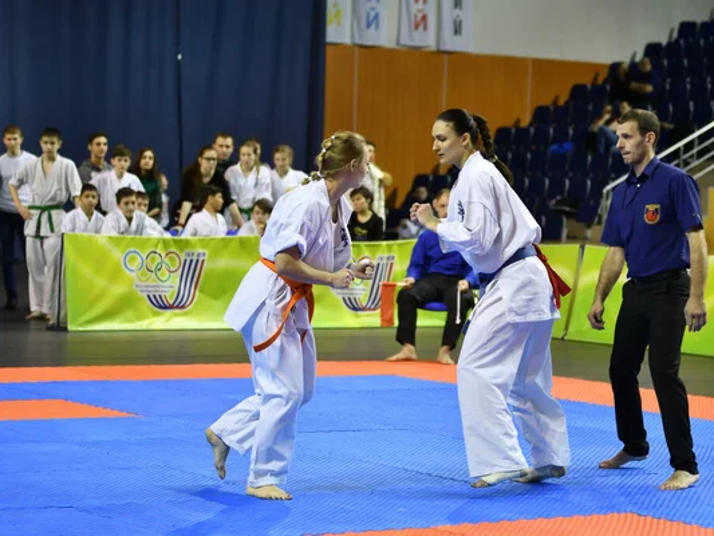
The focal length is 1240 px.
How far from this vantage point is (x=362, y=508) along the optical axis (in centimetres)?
488

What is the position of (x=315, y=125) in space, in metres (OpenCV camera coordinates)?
(-0.66, -2.26, 19.62)

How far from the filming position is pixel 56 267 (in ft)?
39.3

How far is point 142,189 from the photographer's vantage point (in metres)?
13.1

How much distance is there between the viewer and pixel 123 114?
18451mm

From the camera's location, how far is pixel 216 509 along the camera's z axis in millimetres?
4839

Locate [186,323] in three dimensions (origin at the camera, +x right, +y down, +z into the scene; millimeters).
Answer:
(-1701, 556, 12389)

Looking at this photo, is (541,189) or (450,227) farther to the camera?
(541,189)

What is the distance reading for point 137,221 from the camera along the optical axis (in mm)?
12247

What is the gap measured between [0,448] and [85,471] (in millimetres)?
751

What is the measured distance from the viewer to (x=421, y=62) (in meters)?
21.8

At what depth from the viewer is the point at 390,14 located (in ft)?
69.6

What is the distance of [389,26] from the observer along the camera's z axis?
21.2 m

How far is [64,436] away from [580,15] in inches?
738

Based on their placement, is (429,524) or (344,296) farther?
(344,296)

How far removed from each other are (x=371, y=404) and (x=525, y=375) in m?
2.54

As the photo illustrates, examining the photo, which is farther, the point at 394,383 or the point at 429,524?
the point at 394,383

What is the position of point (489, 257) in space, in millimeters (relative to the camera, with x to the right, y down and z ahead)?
(579, -44, 5392)

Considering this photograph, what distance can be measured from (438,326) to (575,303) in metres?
1.71

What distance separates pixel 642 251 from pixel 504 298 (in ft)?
2.36

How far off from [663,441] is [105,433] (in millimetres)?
3012

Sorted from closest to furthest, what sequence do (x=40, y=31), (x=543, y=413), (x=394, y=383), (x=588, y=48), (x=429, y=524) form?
(x=429, y=524) < (x=543, y=413) < (x=394, y=383) < (x=40, y=31) < (x=588, y=48)

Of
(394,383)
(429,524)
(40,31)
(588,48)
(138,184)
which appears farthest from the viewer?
(588,48)
